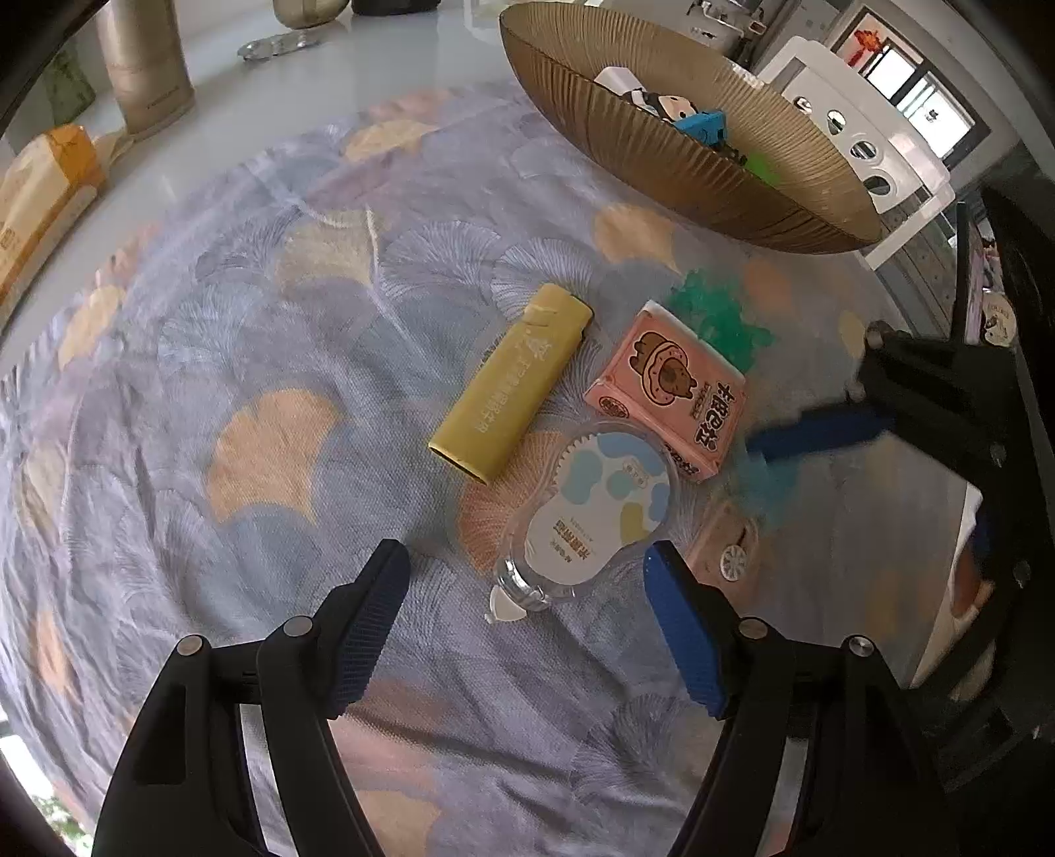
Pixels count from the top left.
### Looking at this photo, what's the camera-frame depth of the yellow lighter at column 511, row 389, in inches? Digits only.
5.2

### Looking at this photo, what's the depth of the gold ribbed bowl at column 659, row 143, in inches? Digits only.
4.6

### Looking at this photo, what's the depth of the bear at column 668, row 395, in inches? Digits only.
5.3

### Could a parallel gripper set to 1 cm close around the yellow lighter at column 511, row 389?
nope

